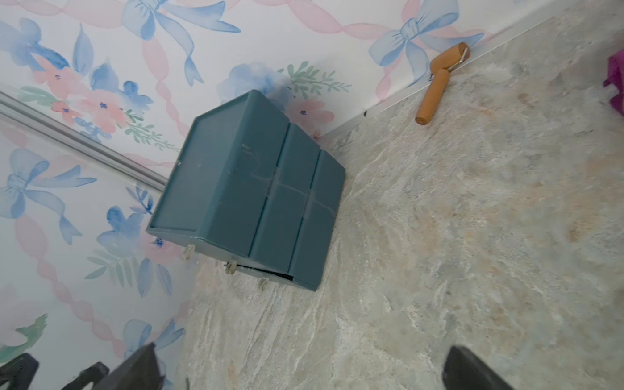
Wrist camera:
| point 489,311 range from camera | 33.5 cm |
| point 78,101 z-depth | 63.2 cm |
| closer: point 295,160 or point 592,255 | point 592,255 |
